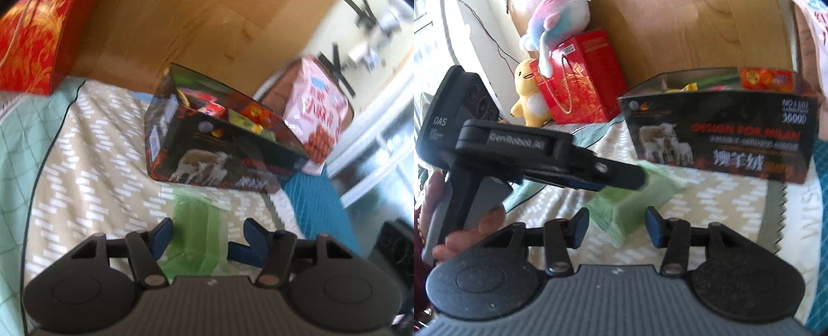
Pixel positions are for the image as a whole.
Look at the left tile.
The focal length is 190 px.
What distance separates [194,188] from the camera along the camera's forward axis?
0.673 feet

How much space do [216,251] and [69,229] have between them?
4.45 inches

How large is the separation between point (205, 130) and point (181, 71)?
11.8cm

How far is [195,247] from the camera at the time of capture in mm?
135

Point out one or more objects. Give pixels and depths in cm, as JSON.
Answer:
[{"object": "wooden panel", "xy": [180, 38], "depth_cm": 25.1}, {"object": "teal mat", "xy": [316, 201], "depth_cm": 35.4}, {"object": "green packet", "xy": [199, 233], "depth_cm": 14.2}, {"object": "pink snack bag", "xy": [316, 108], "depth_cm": 32.6}, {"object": "dark box", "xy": [219, 157], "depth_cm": 18.3}]

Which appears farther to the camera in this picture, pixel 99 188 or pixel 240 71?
pixel 240 71

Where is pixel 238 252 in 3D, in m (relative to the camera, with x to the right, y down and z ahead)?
(0.024, 0.064, 0.159)

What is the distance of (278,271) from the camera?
0.209 ft

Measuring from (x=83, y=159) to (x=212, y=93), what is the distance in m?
0.192

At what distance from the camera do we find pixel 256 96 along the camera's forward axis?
15.35 inches

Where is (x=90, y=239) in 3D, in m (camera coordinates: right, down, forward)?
(-0.061, 0.031, 0.079)

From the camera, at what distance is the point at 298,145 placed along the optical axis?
264 millimetres

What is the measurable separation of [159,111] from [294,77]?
0.305m

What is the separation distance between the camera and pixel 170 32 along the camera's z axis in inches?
9.30

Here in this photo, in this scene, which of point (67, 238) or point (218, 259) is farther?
point (218, 259)

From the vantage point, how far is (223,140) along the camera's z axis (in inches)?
6.60

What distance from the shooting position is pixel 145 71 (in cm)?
28.2

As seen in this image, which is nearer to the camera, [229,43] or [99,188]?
[99,188]
